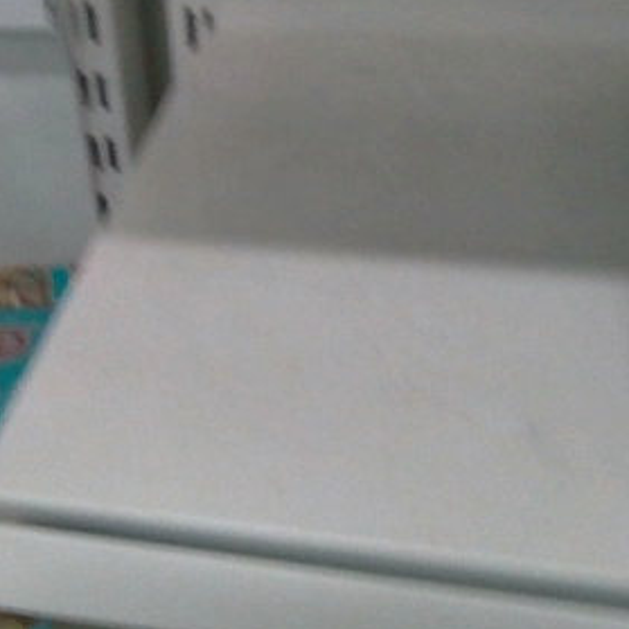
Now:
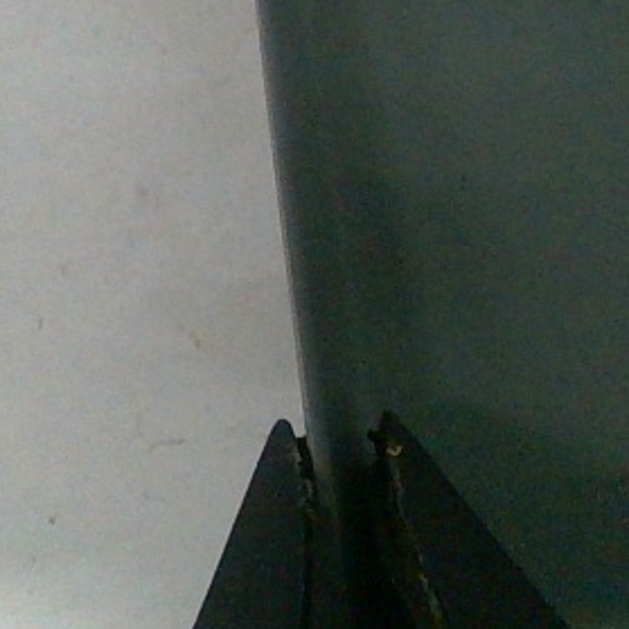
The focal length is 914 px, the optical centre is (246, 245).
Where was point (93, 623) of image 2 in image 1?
[532, 294]
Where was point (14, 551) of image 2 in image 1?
[496, 271]
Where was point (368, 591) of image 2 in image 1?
on the gripper
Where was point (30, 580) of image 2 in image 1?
[504, 280]
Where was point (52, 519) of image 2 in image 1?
[511, 264]
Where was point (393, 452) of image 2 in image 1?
on the gripper
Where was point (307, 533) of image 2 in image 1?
on the gripper
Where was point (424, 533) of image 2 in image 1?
on the gripper
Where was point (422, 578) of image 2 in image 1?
on the gripper
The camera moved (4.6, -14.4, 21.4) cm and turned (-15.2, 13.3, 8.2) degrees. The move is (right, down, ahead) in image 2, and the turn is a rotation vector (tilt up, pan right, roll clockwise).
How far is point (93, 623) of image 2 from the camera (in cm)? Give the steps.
Same point in image 1: (532, 294)
Lens distortion: small
Without the rotation = (532, 294) rotated by (15.2, -13.3, -8.2) degrees = (302, 26)
Disparity in y = 26 − 623 = -597 px
Pixels from centre = 26 − 245 = -219 px
Depth = (focal length × move down − pixels from centre × move ahead) / disparity = (914 × (-14.4) − (-219) × 21.4) / (-597) = (-13161.6 − (-4686.6)) / (-597) = -8475 / (-597) = 14.2 cm
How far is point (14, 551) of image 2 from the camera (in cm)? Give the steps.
Same point in image 1: (496, 271)
Lens distortion: small
Without the rotation = (496, 271) rotated by (15.2, -13.3, -8.2) degrees = (265, 6)
Disparity in y = 6 − 551 = -545 px
Pixels from centre = 6 − 245 = -239 px
Depth = (focal length × move down − pixels from centre × move ahead) / disparity = (914 × (-14.4) − (-239) × 21.4) / (-545) = (-13161.6 − (-5114.6)) / (-545) = -8047 / (-545) = 14.8 cm
